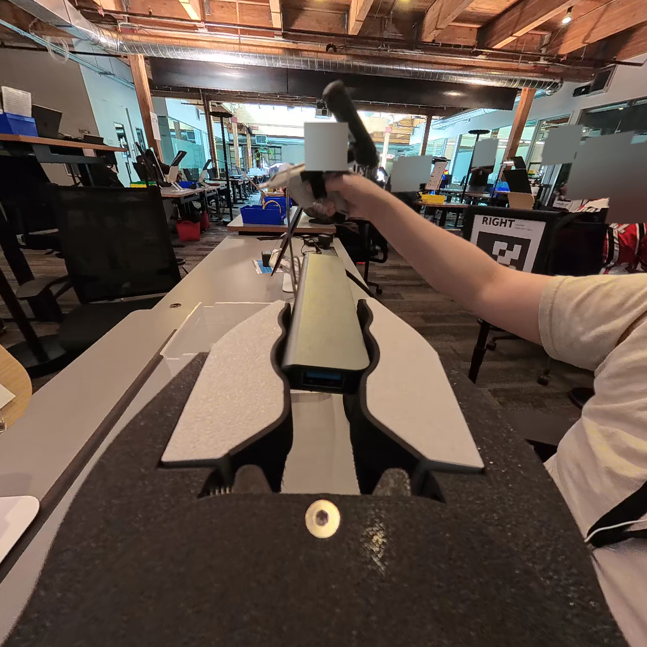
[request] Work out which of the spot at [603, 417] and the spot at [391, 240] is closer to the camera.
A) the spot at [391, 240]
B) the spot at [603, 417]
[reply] B
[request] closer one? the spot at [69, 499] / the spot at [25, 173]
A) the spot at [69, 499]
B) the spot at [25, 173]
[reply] A
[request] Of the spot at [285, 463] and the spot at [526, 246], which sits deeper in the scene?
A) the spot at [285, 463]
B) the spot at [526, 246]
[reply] B
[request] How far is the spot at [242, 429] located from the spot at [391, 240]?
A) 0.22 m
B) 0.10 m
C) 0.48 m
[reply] C
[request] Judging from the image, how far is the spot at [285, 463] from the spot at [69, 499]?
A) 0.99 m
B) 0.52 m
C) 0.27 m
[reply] C
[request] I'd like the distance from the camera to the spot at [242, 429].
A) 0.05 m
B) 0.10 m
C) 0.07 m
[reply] C
